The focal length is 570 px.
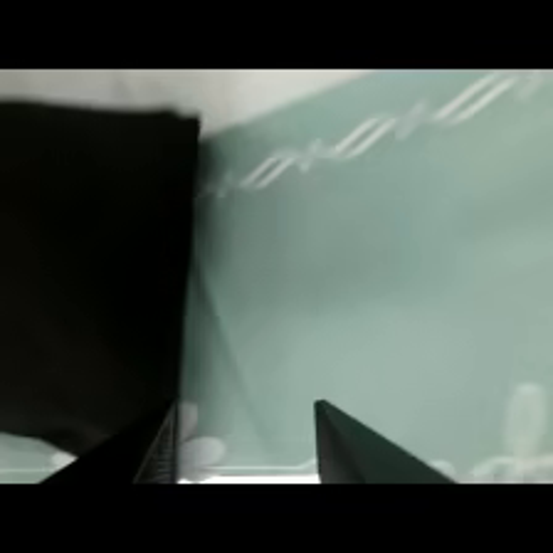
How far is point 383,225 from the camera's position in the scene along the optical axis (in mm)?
185

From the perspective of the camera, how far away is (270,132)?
196mm

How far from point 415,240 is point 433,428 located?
68 millimetres

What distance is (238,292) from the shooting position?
221mm

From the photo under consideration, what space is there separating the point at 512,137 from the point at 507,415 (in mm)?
88

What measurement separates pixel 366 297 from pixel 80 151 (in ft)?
0.42

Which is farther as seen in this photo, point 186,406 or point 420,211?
point 186,406

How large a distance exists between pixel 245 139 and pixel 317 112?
1.11 inches

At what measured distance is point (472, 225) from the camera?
0.564ft

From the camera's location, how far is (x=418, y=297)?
18.7cm

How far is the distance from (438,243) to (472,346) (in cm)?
3.6

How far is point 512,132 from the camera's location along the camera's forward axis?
159 mm

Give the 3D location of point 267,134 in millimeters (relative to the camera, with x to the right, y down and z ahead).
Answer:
(10, -60, 196)

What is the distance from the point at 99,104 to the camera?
8.65 inches

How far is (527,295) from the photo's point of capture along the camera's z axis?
0.560 ft

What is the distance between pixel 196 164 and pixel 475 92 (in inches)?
3.78

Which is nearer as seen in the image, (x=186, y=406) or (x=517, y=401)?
(x=517, y=401)

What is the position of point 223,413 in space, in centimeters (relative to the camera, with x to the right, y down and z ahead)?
(-0.7, 4.6, 24.6)

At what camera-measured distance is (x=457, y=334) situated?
0.605 feet

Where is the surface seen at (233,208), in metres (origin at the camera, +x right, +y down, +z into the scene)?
(-0.003, -0.037, 0.209)
